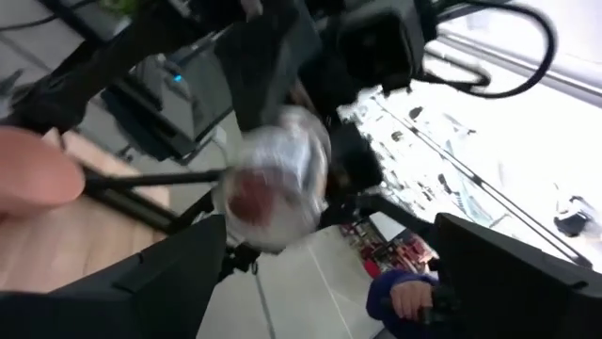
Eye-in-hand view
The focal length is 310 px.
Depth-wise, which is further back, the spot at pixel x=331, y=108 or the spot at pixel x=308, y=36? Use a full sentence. Of the pair the spot at pixel x=331, y=108 and the spot at pixel x=308, y=36, the one farther out is the spot at pixel x=331, y=108.
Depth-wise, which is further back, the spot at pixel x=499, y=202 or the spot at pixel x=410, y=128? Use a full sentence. Of the pair the spot at pixel x=499, y=202 and the spot at pixel x=410, y=128, the one farther out is the spot at pixel x=410, y=128.
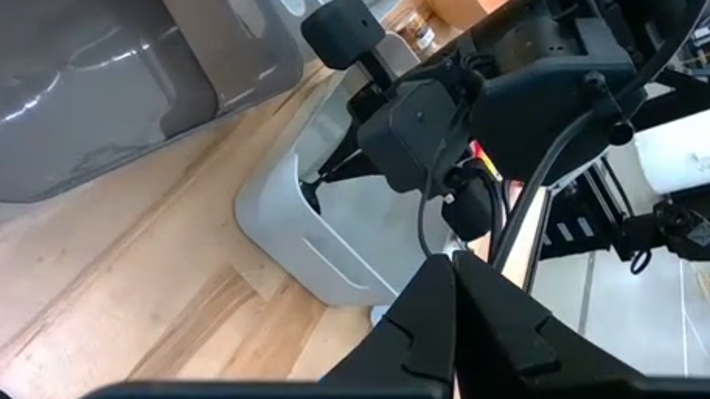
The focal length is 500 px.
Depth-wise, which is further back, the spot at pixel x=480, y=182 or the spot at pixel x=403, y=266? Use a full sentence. Of the pair the spot at pixel x=480, y=182 and the spot at pixel x=403, y=266, the one farther out is the spot at pixel x=403, y=266.
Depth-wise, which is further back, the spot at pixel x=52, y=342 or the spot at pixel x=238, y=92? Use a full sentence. Of the pair the spot at pixel x=52, y=342 and the spot at pixel x=238, y=92, the one farther out is the spot at pixel x=238, y=92.
